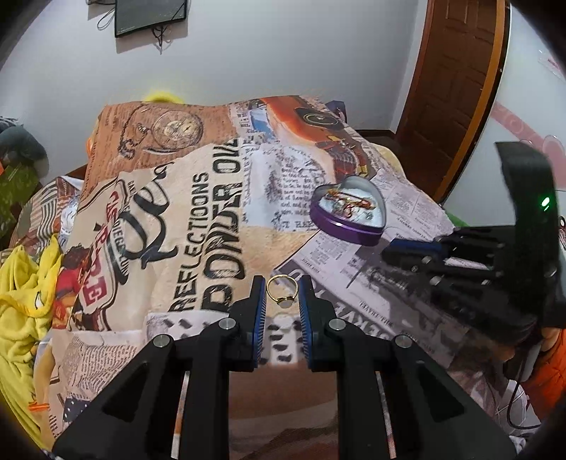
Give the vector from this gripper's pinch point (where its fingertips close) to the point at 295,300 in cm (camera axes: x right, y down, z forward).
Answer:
(1.1, 3.5, 6.9)

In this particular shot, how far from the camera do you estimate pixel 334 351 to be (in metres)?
0.070

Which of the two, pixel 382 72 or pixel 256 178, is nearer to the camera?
pixel 256 178

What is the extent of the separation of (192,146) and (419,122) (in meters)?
1.999

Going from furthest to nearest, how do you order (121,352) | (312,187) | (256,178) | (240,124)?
(240,124), (312,187), (256,178), (121,352)

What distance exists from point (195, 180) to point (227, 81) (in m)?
1.139

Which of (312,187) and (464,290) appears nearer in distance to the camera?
(464,290)

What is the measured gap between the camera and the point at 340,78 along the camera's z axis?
1.307 metres

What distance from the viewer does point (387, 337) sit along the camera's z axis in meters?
0.169

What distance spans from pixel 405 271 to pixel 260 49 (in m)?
1.385

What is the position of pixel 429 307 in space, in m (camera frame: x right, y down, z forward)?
(0.158, 0.086, 0.185)

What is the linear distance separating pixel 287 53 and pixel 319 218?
4.366 ft

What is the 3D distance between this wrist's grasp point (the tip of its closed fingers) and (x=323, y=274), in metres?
0.105

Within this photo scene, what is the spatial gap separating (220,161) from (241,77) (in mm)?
1133

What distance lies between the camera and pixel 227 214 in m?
0.236

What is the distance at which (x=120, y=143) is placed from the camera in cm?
36.8

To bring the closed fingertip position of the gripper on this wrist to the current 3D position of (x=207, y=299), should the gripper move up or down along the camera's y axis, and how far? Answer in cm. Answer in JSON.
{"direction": "down", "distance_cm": 2.1}

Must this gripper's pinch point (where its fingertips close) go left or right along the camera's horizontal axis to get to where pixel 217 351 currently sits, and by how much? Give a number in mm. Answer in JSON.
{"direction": "left", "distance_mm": 21}

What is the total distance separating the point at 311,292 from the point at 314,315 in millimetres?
20

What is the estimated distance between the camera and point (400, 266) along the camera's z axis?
0.514ft

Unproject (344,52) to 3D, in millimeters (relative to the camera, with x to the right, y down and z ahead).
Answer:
(438, -1262, 1142)

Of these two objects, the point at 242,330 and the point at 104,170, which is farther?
the point at 104,170

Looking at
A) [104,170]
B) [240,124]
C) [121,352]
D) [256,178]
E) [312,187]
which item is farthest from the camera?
[240,124]

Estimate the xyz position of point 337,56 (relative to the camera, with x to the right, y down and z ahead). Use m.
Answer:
(0.381, -1.218, 1.151)

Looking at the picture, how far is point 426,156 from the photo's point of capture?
1608mm

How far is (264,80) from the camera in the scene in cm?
113.8

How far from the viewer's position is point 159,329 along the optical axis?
12.5 cm
